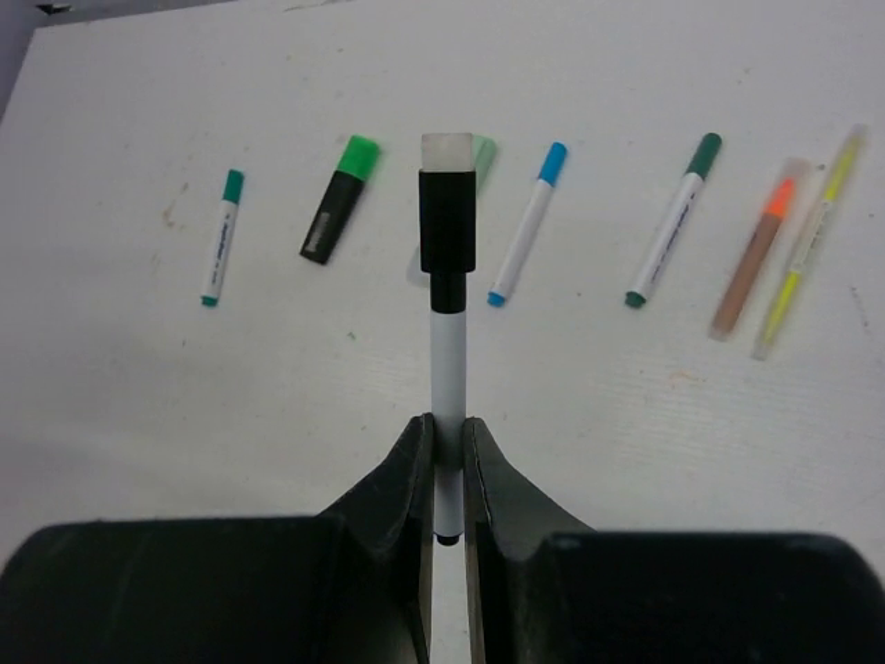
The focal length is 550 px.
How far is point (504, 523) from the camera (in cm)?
7.8
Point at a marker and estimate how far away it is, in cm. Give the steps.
Position in the image: (650, 273)
Edges: (633, 306), (715, 134)
Span in pixels = sqrt((715 - 633)^2 + (306 - 134)^2) = 191 px
Physical span ≈ 12.4 cm
Depth = focal length * physical span / span in pixels = 550 * 12.4 / 191 = 35.7 cm
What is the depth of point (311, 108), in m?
0.470
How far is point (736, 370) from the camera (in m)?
0.316
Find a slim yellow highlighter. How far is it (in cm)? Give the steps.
Position in the image: (819, 217)
Edges: (756, 357), (860, 125)
Span in pixels = sqrt((860 - 756)^2 + (357 - 125)^2) = 254 px
Physical span ≈ 15.6 cm
Depth = focal length * physical span / span in pixels = 550 * 15.6 / 254 = 33.8 cm
